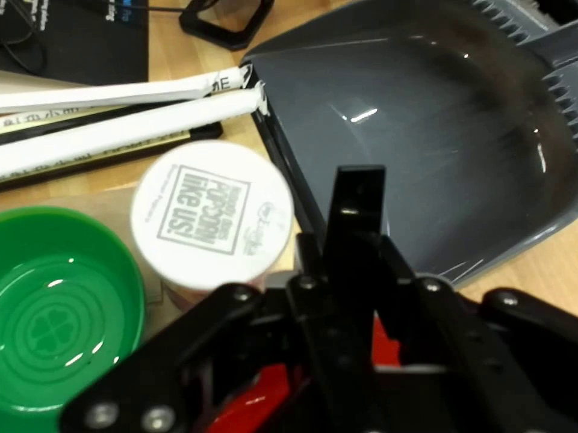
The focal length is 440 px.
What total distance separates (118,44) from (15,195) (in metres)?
0.144

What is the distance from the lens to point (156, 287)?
281 millimetres

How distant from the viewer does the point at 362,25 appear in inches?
14.06

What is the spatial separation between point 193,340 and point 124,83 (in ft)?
0.950

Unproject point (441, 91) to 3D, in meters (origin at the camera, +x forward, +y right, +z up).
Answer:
(0.366, 0.124, 0.102)

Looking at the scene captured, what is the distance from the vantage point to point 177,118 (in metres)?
0.299

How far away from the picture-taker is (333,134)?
1.104 ft

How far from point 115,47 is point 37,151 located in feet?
0.386

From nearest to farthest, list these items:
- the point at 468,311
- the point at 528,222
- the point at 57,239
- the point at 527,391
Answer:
the point at 527,391 < the point at 468,311 < the point at 57,239 < the point at 528,222

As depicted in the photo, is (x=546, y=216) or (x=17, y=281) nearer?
(x=17, y=281)

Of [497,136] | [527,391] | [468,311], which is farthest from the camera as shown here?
[497,136]

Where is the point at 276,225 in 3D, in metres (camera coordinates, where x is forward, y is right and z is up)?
(0.215, -0.006, -0.005)

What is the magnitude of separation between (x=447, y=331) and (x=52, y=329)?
0.235 metres

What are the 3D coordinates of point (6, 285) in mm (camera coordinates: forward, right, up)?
(253, -167, -41)

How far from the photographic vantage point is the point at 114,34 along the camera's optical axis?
0.350 m

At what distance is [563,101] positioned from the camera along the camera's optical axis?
0.938 ft

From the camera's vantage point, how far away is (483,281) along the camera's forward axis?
1.028 ft

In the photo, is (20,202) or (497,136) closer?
(20,202)

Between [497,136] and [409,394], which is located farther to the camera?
[497,136]

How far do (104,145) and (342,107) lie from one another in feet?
0.586

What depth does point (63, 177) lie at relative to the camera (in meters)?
0.301

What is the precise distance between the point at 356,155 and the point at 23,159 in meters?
0.228

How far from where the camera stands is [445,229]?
1.032 ft
